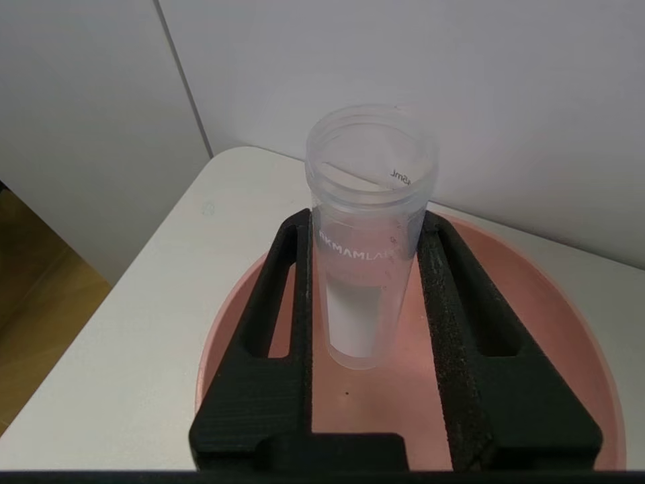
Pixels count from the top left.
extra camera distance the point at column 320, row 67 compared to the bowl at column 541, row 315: 0.052m
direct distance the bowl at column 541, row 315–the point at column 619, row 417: 0.046m
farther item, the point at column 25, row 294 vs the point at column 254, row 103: The point at column 25, row 294
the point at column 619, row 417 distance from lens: 0.146m
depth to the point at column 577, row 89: 0.187m
